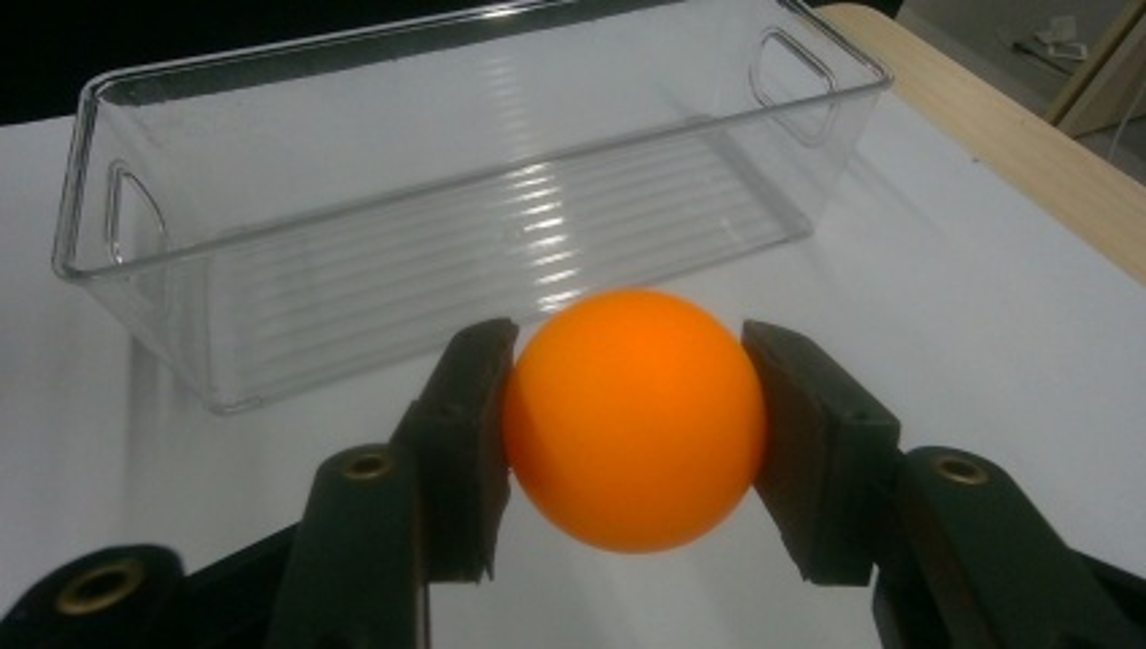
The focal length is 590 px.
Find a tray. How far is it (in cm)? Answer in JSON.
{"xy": [482, 150], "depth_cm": 27.6}
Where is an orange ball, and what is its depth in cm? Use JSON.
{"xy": [633, 396], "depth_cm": 6.9}
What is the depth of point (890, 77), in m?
0.198
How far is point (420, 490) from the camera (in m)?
0.068
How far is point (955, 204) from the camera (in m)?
0.272
